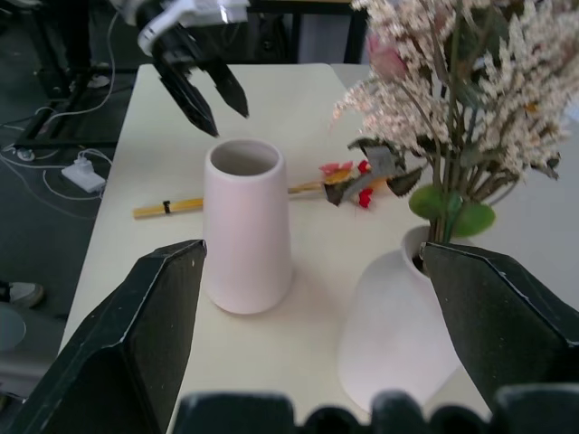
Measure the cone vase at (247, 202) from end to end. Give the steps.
True span ≈ 14.6 cm
Endpoints: (247, 139), (247, 314)
Span in pixels = 314 - 139 = 175 px
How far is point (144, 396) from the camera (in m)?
0.062
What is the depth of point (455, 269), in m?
0.086
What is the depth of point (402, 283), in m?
0.197
